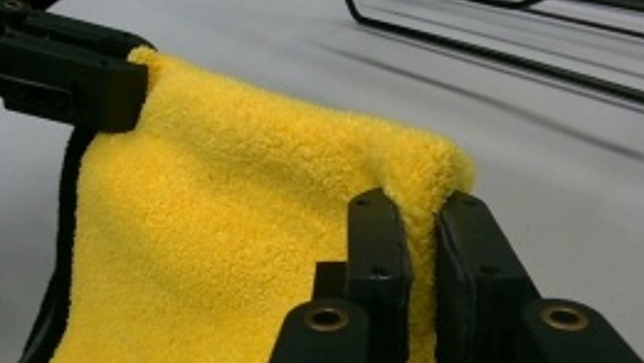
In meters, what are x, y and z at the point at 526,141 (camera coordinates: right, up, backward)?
(0.083, 0.016, -0.212)

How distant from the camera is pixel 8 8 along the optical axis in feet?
0.59

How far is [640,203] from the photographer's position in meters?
0.18

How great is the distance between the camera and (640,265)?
164 millimetres

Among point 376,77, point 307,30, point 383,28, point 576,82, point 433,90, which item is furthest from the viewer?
point 307,30

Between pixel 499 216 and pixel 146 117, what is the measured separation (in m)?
0.13

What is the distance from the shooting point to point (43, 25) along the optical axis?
17.5 centimetres

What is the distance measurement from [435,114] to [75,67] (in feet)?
0.48

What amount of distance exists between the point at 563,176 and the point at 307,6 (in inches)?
8.16

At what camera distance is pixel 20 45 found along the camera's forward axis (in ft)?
0.53

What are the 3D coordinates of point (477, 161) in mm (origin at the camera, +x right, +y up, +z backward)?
(64, 8, -214)

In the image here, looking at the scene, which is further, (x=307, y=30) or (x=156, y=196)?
(x=307, y=30)

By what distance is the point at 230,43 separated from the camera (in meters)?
0.35

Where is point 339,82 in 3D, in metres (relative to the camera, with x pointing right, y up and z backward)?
(0.010, 0.051, -0.280)

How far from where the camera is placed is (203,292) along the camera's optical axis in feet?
0.49

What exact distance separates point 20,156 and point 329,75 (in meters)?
0.21

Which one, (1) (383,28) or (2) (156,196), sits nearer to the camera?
(2) (156,196)

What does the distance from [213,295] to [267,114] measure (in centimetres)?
5.2

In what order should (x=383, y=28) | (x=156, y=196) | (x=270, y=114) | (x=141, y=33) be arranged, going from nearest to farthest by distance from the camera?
(x=270, y=114), (x=156, y=196), (x=383, y=28), (x=141, y=33)

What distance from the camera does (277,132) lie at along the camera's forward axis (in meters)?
0.13

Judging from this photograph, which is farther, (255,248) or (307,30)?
(307,30)

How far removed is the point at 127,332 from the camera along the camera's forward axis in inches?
6.49

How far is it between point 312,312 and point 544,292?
0.416ft
